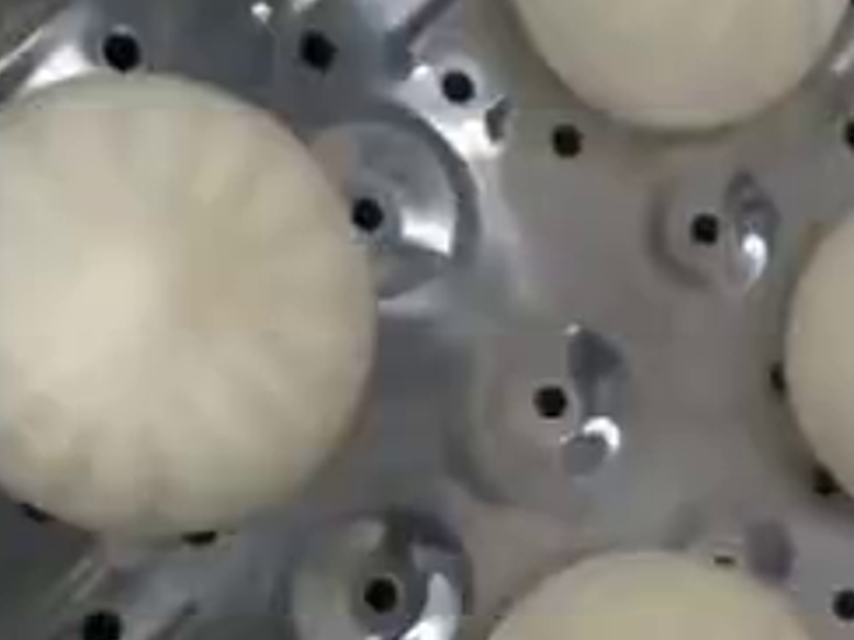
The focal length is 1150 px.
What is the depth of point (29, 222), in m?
0.166
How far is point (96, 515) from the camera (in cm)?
17.9
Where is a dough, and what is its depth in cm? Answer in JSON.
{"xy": [141, 309], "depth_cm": 16.7}
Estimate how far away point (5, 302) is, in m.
0.165
